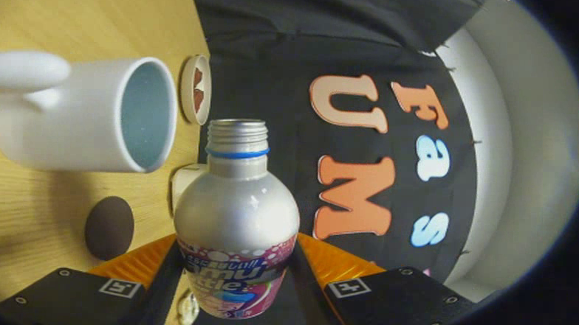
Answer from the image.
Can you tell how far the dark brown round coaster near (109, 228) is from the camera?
8.6 in.
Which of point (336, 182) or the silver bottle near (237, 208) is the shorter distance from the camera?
The silver bottle near (237, 208).
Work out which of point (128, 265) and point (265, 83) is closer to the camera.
Point (128, 265).
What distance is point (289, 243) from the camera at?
4.6 in.
